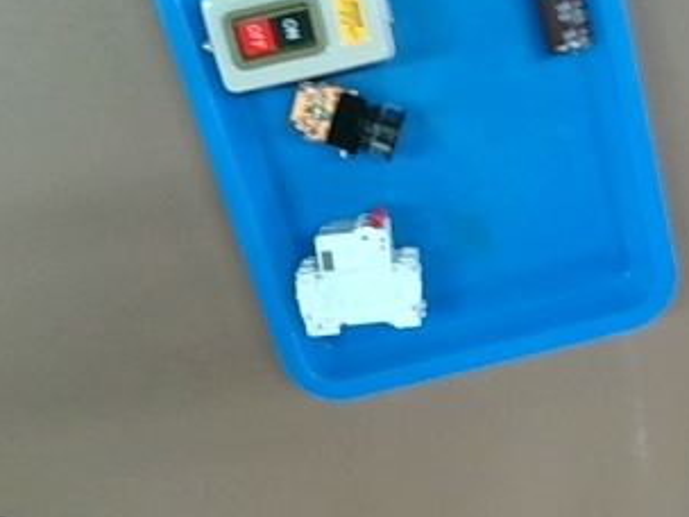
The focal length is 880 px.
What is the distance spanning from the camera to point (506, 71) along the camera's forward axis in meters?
0.542

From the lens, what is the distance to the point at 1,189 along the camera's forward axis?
60.0cm

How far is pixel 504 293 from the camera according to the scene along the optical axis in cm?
58.7

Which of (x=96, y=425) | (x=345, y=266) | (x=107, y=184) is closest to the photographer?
(x=345, y=266)

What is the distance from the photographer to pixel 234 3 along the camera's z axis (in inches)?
19.52

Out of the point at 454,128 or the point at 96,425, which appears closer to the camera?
the point at 454,128

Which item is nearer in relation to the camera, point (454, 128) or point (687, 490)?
point (454, 128)

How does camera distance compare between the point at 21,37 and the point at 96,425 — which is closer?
the point at 21,37

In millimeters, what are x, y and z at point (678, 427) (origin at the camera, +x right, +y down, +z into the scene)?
(239, 121, 604)

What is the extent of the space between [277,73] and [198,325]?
196 mm

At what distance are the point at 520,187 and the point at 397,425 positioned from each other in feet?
0.629

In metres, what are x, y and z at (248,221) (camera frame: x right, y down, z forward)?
(-0.059, -0.023, 0.559)

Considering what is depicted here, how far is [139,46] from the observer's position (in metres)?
0.561

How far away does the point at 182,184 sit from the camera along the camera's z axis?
1.922ft

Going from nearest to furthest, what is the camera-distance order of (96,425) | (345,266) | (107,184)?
(345,266)
(107,184)
(96,425)

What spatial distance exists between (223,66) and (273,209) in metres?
0.103

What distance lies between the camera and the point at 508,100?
0.547m

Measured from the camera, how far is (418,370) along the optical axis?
58.1 cm

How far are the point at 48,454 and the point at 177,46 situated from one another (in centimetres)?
31.8

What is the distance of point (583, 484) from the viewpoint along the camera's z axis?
2.054 feet

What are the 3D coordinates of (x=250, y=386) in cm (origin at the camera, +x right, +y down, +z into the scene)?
(-6.5, 9.0, 62.7)

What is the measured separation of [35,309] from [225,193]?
0.171 metres

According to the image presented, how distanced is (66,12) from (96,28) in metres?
0.020
